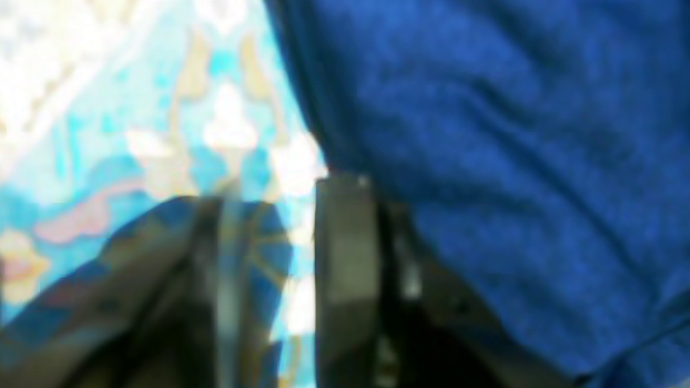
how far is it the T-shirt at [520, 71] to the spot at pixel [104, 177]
0.092 m
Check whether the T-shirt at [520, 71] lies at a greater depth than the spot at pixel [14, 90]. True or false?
true
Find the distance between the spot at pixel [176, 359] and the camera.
0.088 m
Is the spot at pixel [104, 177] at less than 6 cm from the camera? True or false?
false
